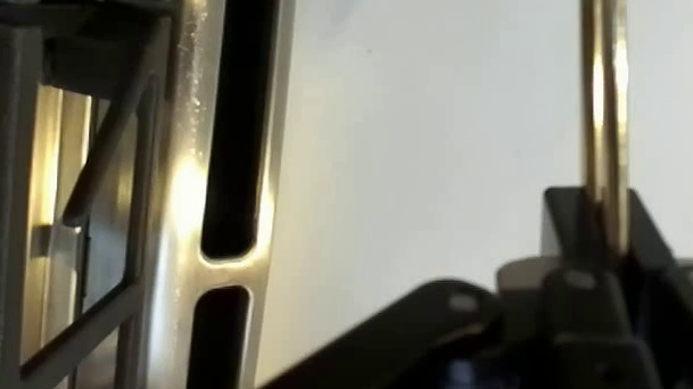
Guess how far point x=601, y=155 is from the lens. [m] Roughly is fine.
0.14 m
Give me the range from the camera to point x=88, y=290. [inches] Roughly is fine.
13 in
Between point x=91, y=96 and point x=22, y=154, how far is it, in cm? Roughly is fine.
10 cm
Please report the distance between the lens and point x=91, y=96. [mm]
309 mm
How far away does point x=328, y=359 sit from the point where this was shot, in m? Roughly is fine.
0.11 m
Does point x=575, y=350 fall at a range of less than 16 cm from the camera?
yep
